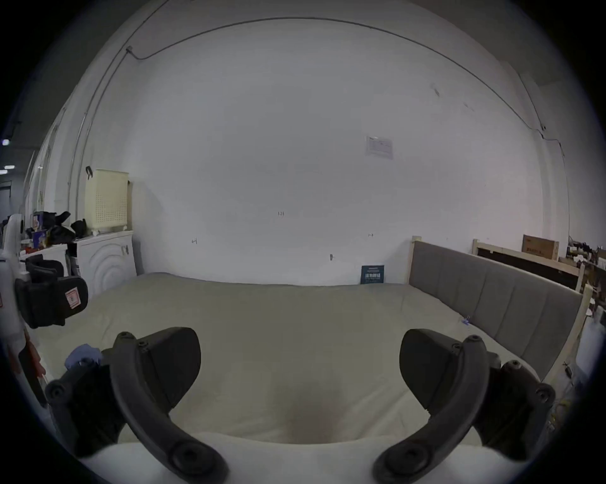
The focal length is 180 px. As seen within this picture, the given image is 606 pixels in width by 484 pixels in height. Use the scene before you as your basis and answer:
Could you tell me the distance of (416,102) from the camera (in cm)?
99.7

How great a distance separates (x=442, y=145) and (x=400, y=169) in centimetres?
53.6

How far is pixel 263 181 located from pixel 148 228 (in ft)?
3.471

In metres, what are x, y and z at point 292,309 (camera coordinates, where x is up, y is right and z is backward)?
(-0.323, -0.053, -0.828)

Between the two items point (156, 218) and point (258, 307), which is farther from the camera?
point (156, 218)

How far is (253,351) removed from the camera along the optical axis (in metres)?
0.509

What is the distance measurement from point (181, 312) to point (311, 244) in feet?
2.796

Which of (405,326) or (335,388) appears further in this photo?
(405,326)

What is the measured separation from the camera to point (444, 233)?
1.165 meters

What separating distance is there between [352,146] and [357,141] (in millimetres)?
54

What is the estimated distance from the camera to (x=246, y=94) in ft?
3.316

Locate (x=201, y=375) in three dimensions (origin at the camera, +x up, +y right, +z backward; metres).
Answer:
(-0.381, -0.291, -0.364)

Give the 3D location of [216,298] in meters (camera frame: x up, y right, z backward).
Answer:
(-0.306, -0.468, -0.871)

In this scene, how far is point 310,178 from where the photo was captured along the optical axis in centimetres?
111.0

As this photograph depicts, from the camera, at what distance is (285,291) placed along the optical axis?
41.13 inches

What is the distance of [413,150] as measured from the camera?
1.076 metres

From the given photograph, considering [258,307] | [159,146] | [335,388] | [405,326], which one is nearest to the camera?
[335,388]

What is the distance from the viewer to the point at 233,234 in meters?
1.148

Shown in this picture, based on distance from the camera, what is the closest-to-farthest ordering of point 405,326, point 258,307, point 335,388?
point 335,388
point 405,326
point 258,307

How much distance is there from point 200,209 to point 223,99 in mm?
889

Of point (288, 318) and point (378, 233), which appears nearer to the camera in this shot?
point (288, 318)

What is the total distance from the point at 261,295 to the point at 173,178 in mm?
1101

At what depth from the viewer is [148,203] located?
1100 mm
